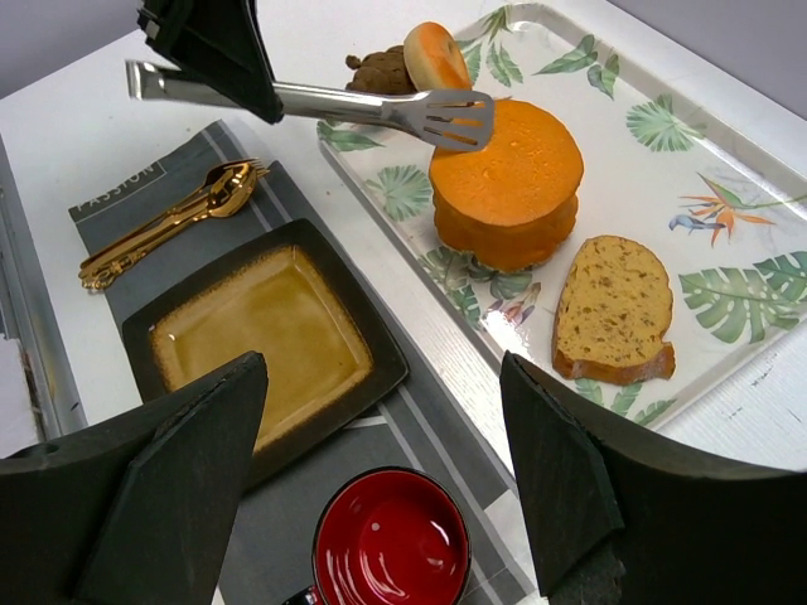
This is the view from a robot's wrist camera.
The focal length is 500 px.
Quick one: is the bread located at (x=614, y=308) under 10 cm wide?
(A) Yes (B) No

A

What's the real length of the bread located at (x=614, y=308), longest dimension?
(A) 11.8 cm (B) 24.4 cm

A

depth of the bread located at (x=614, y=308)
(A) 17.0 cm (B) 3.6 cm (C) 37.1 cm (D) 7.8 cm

C

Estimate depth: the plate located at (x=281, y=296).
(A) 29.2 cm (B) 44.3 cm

B

